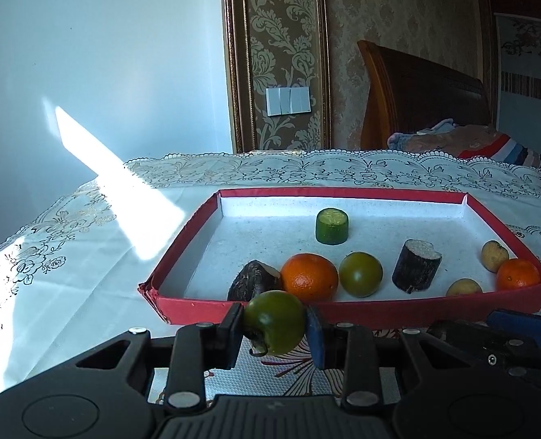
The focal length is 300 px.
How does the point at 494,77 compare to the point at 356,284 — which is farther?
the point at 494,77

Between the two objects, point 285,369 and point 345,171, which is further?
point 345,171

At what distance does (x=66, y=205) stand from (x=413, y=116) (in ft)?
4.481

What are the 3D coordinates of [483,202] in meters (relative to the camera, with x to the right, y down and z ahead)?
(0.316, -0.030, 0.372)

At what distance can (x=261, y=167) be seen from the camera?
557 mm

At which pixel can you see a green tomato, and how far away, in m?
[275,321], 0.139 m

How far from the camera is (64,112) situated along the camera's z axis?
2.069 ft

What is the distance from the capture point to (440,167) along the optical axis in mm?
537

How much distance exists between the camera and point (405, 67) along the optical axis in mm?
1213

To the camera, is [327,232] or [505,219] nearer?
[327,232]

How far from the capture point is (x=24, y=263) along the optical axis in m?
0.289

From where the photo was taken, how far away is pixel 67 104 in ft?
2.057

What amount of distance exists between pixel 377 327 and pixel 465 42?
2588 millimetres

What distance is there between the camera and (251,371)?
0.171 meters

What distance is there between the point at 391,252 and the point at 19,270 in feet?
1.396

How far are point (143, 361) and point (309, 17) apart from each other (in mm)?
1092

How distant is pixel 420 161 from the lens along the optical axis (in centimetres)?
56.0

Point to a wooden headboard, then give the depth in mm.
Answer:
(420, 96), 1286 mm

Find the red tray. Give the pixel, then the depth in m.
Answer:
(359, 312), 0.179 m

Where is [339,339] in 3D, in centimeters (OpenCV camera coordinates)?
(2.5, 4.4, 10.4)
